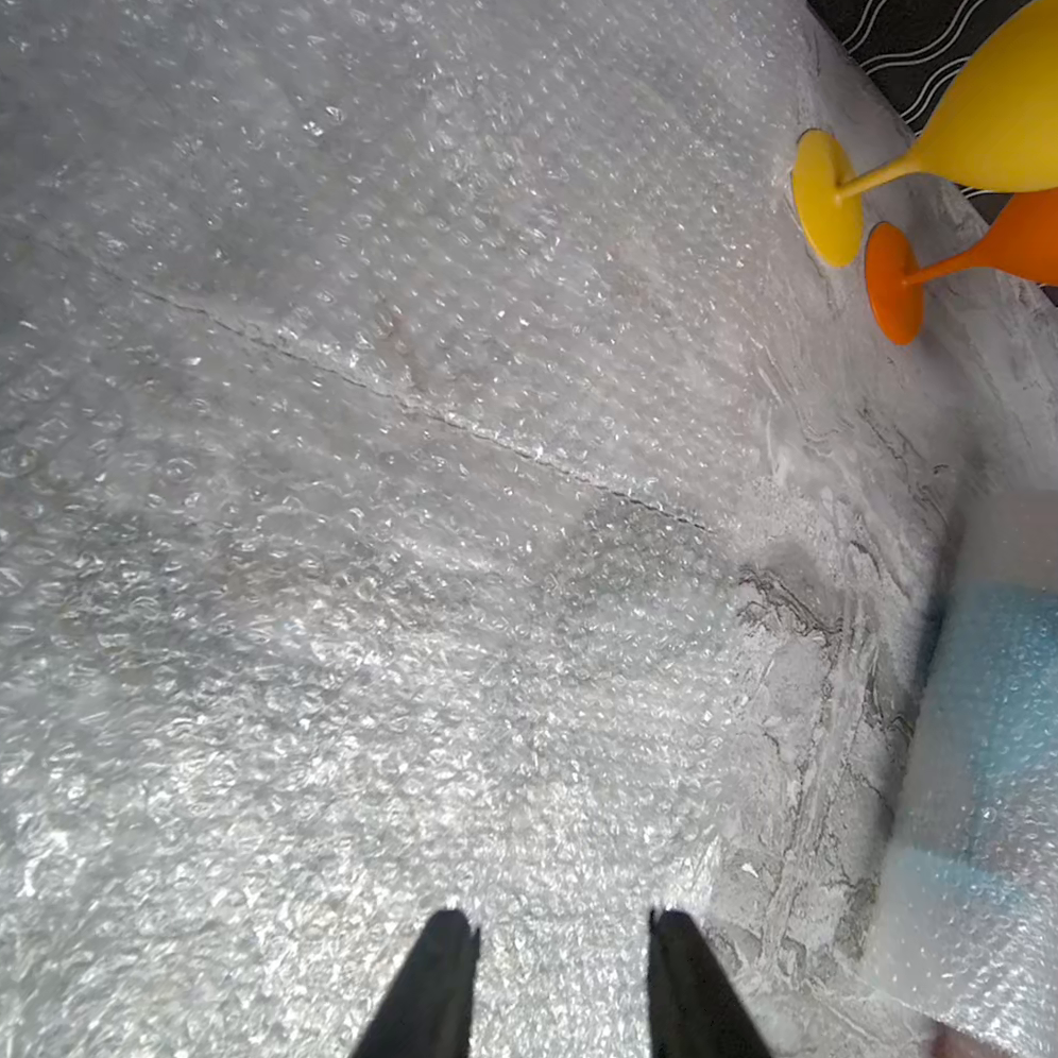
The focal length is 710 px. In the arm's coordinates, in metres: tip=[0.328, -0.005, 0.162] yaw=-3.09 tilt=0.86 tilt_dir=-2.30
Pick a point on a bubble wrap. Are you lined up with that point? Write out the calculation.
Bubble wrap: at (260, 474)
Spot straight below the gripper: (248, 785)
Error right in the picture ≈ -0.001 m
Error up in the picture ≈ 0.088 m
Picture right, in the arm's axes = (cos(yaw), sin(yaw)) = (cos(-3.09), sin(-3.09)) = (-0.999, -0.052)
Picture up, in the arm's axes = (-sin(yaw), cos(yaw)) = (0.052, -0.999)
Move = error right * picture right + error up * picture up = -0.001 * (-0.999, -0.052) + 0.088 * (0.052, -0.999) = (0.006, -0.088) m
Goal = tip + move = (0.328, -0.005) + (0.006, -0.088) = (0.334, -0.093) m
Distance to move = sqrt(0.006^2 + (-0.088)^2) = 0.088 m
Lined up (within 0.02 m)? 0.088 >= 0.02, so no
